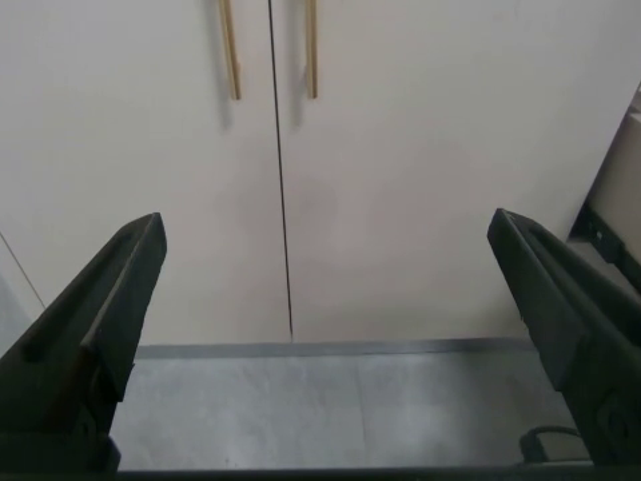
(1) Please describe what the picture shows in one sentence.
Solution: The picture shows a pair of closed white cabinet doors with gold-coloured handles above a grey floor, viewed between the two dark fingers of a gripper.
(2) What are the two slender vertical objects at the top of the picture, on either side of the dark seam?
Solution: Cabinet door handles
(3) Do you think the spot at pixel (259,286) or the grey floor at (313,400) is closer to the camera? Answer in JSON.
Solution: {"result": "spot at pixel (259,286)"}
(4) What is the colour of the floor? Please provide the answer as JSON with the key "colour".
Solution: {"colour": "grey"}
